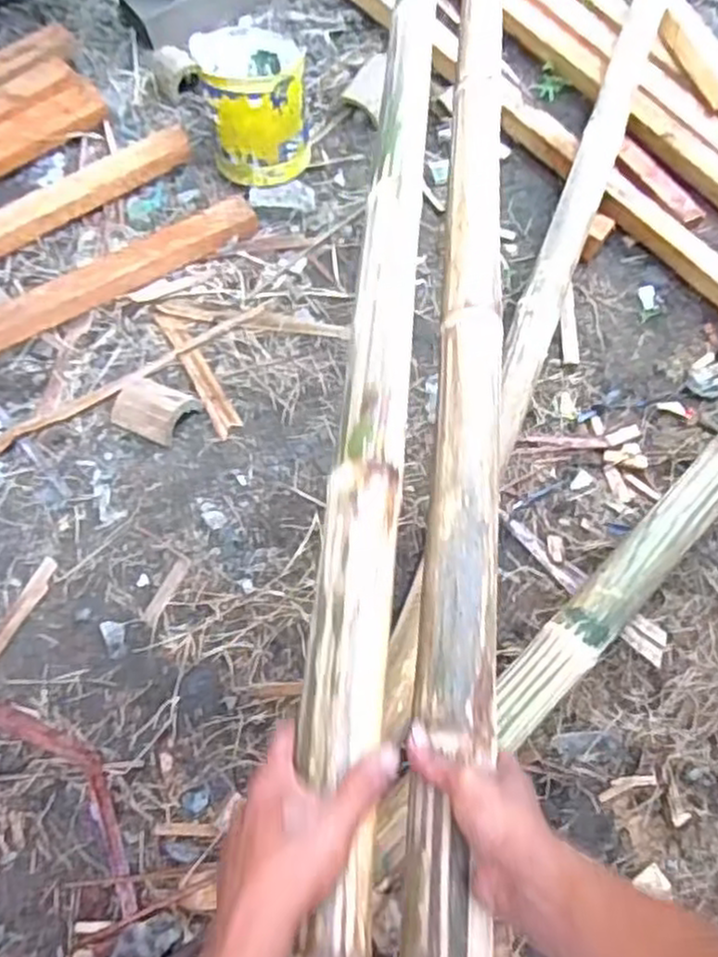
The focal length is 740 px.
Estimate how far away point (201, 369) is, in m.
1.137
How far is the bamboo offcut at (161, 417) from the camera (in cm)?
108.5
